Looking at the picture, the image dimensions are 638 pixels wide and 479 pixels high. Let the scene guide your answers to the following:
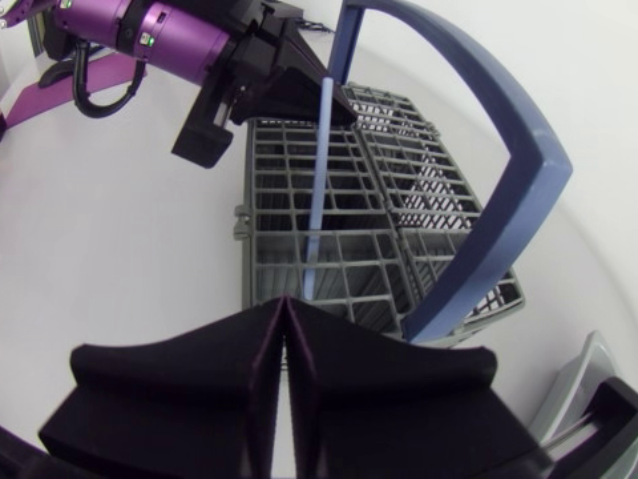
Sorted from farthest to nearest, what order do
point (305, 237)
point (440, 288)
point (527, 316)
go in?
point (527, 316) > point (305, 237) > point (440, 288)

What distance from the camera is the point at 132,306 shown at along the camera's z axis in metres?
0.214

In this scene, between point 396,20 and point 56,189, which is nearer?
point 56,189

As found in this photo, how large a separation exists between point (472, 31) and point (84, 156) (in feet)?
2.350

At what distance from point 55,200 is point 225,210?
0.222 meters

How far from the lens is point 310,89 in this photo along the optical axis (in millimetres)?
161

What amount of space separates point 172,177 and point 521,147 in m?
0.332

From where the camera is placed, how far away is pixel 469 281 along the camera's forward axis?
3.36 inches

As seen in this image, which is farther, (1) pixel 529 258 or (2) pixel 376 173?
(1) pixel 529 258

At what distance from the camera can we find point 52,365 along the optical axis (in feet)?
0.530

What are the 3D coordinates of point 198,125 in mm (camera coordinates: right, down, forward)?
(-45, -43, 101)

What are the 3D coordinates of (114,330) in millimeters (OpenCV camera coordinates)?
(-164, 78, 198)

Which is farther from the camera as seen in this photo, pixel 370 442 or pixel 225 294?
pixel 225 294

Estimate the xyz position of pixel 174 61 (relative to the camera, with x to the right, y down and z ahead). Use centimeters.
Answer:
(-7.1, -8.9, 12.0)

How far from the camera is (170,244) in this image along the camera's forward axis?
10.15 inches

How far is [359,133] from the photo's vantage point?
20.4cm

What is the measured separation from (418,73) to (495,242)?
0.696 meters

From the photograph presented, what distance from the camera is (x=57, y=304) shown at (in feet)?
0.635

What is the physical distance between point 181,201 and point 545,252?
18.88 inches

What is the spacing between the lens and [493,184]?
0.415m

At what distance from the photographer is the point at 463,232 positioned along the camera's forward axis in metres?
0.152

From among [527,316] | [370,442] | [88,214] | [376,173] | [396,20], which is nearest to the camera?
[370,442]

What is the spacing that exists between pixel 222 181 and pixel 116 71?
464 mm
